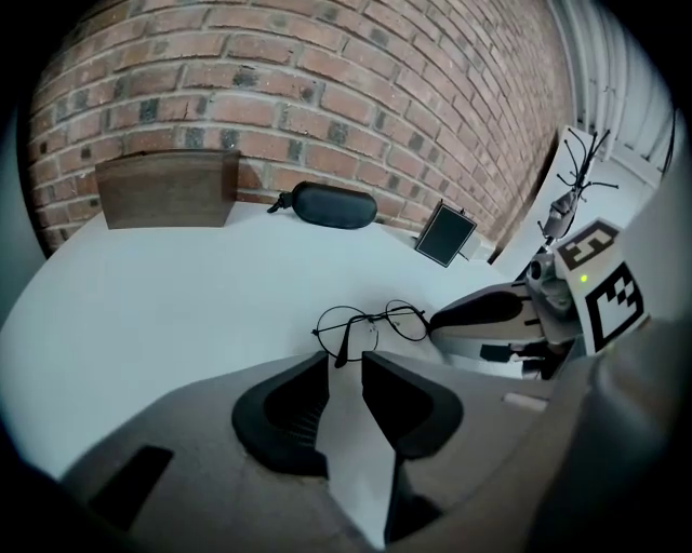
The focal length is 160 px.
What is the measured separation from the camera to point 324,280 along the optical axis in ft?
0.608

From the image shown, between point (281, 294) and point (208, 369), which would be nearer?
point (208, 369)

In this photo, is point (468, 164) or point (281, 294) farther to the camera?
point (468, 164)

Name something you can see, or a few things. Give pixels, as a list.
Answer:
- glasses (368, 323)

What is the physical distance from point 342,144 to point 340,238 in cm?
20.1

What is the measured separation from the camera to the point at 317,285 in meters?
0.175

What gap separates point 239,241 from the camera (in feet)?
0.610

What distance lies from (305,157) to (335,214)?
0.451 ft

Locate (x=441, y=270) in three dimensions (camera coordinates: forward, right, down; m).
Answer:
(0.327, 0.208, -0.006)

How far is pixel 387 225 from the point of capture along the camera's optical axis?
0.471 metres

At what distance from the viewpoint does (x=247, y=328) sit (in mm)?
113

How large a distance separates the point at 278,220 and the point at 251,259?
0.113m

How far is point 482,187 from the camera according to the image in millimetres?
514

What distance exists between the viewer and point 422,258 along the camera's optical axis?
0.337 m

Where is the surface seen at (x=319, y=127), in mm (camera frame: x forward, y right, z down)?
(245, -50, -274)

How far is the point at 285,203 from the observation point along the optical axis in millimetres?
243

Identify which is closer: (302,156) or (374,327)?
(374,327)

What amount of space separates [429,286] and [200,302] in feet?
0.989
